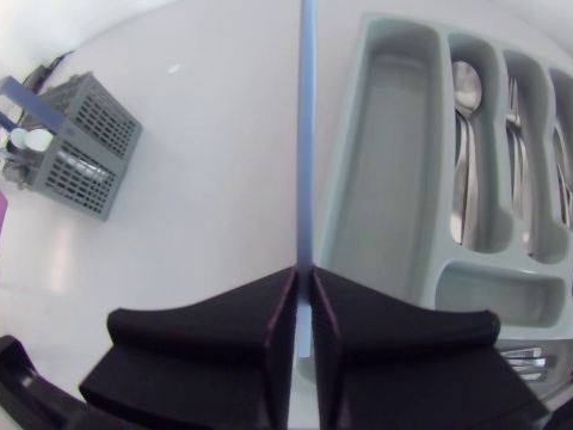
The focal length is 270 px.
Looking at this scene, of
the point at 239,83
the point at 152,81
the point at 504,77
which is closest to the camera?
the point at 504,77

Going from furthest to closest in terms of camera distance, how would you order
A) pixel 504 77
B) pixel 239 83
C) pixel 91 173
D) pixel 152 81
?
pixel 152 81 > pixel 239 83 > pixel 91 173 > pixel 504 77

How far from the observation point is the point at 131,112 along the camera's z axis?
13.59 inches

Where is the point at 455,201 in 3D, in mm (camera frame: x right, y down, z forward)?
(145, -10, 201)

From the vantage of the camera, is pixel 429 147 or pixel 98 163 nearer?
pixel 429 147

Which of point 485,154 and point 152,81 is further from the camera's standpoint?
point 152,81

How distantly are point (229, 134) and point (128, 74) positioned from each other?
0.309m

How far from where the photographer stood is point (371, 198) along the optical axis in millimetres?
224

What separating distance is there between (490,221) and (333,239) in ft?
0.451

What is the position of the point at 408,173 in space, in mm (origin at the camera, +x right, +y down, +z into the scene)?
(108, -36, 222)

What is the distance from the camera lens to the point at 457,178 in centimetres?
20.4

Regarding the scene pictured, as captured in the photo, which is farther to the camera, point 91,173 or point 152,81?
point 152,81

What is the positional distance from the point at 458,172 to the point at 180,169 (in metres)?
0.283

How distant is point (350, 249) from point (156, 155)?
248mm

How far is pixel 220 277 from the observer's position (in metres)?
0.237

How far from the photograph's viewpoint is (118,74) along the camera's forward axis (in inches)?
15.89

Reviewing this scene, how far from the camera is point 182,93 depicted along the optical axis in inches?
12.82

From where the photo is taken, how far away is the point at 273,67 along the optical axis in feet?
0.982

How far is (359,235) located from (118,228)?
27.3 cm

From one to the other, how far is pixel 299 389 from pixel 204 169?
231 millimetres

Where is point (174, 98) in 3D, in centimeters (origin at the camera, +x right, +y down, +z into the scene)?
(-15.6, -15.6, 32.6)

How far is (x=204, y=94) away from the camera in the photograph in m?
0.312

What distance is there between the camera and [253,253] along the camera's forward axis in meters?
0.236
